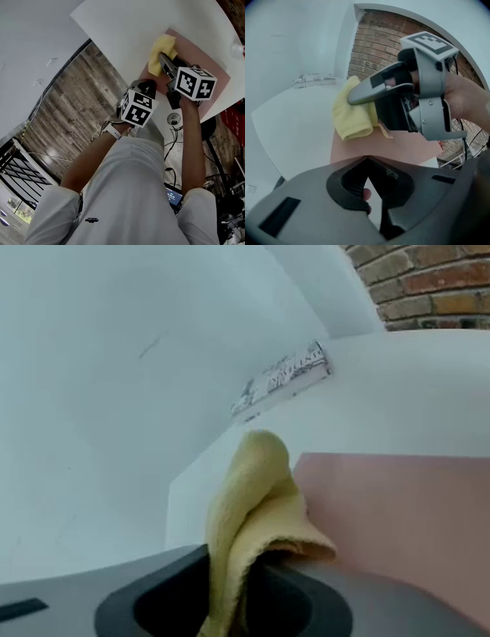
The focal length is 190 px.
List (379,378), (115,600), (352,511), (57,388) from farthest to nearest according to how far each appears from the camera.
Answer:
(57,388), (379,378), (352,511), (115,600)

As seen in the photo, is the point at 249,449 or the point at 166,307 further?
the point at 166,307

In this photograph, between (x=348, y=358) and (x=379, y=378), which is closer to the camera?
(x=379, y=378)

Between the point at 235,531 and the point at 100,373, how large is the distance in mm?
600

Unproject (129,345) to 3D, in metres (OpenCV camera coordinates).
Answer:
(-0.318, -0.277, 0.464)

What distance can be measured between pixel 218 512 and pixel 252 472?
0.088 ft

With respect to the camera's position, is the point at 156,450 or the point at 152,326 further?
the point at 156,450

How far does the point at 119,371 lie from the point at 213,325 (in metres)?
0.302

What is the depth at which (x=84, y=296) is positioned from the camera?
377 mm

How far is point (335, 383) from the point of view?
331 mm

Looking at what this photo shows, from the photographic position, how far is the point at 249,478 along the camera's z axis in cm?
9.9

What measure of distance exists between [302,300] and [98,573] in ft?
1.992

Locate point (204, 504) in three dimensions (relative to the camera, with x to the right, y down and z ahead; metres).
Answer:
(-0.073, 0.116, 0.337)

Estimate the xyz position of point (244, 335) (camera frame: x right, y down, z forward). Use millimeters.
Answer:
(2, -313, 544)

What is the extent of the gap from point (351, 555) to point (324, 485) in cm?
5.6

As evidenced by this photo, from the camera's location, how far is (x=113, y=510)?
0.576 meters

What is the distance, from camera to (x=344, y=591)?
0.181 feet

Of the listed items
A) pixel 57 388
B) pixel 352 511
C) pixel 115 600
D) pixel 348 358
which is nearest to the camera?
pixel 115 600

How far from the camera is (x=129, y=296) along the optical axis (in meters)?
0.422

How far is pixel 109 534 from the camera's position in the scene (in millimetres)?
594

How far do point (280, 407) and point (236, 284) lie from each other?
0.411 m

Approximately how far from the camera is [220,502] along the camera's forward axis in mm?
95

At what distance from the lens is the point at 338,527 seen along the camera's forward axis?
0.361ft
